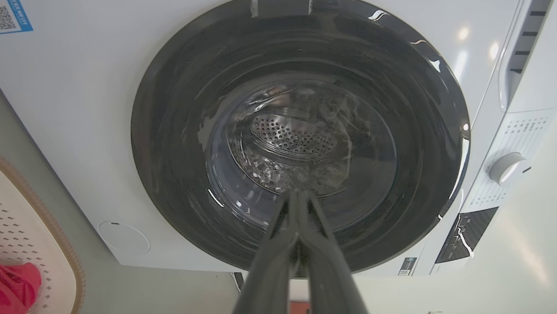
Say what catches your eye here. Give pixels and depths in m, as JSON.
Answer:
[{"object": "basket", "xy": [15, 199], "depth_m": 0.352}]

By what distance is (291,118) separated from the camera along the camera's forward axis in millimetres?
402

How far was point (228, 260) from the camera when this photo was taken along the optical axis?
51.0 centimetres

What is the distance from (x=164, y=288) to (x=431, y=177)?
0.839 metres

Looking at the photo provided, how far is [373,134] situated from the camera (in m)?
0.377

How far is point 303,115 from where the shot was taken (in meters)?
0.394

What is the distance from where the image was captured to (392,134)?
1.178 feet

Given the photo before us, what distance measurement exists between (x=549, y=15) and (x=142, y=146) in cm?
53.4

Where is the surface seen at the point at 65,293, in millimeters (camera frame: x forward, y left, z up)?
(414, 325, -208)

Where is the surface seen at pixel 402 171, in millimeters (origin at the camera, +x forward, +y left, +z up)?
(386, -186, -22)

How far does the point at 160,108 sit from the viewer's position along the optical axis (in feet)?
1.187

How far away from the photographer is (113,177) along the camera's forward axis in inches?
19.08

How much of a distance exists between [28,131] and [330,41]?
0.518 metres

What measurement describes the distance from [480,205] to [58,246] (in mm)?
678

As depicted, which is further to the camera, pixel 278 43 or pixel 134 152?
pixel 134 152

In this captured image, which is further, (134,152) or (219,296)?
(219,296)

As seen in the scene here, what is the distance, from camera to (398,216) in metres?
0.422

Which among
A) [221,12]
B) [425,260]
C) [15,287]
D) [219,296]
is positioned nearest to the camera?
[221,12]
